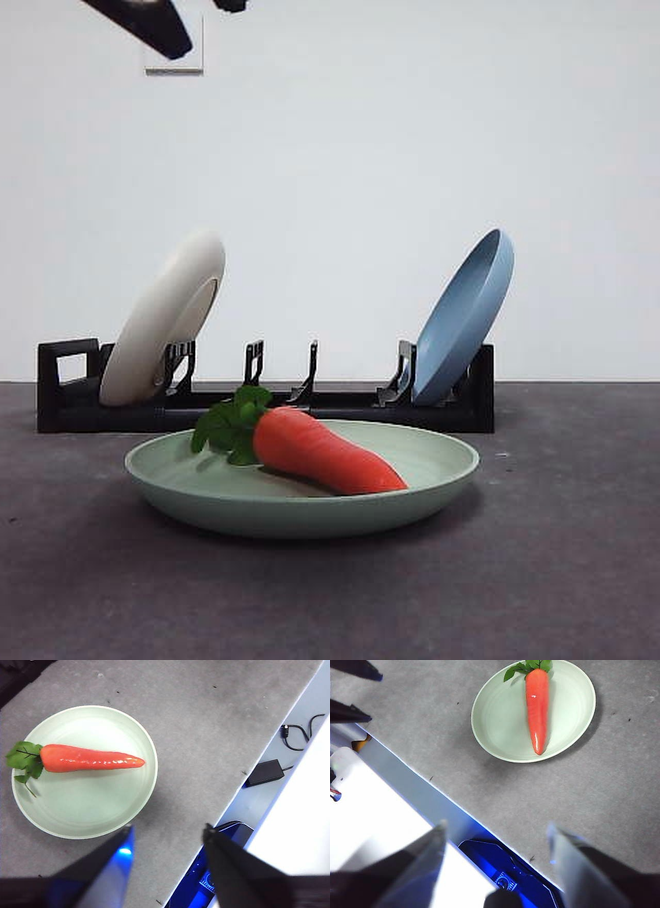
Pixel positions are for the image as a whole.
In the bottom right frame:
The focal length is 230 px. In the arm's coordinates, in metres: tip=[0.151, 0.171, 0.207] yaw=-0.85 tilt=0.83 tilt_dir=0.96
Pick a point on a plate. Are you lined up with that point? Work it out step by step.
Plate: at (500, 727)
Where the gripper would land, going straight down: (534, 863)
Offset right in the picture ≈ -0.046 m
Offset up in the picture ≈ 0.222 m
Picture right, in the arm's axes = (cos(yaw), sin(yaw)) = (cos(-0.85), sin(-0.85)) = (0.660, -0.751)
Picture up, in the arm's axes = (-sin(yaw), cos(yaw)) = (0.751, 0.660)
Move = offset right × picture right + offset up × picture up = -0.046 × (0.660, -0.751) + 0.222 × (0.751, 0.660) = (0.136, 0.181) m
Goal = tip + move = (0.151, 0.171) + (0.136, 0.181) = (0.287, 0.352) m
Length of the move = √(0.136² + 0.181²) = 0.226 m
Lined up (within 0.02 m)? 0.226 ≥ 0.02, so no
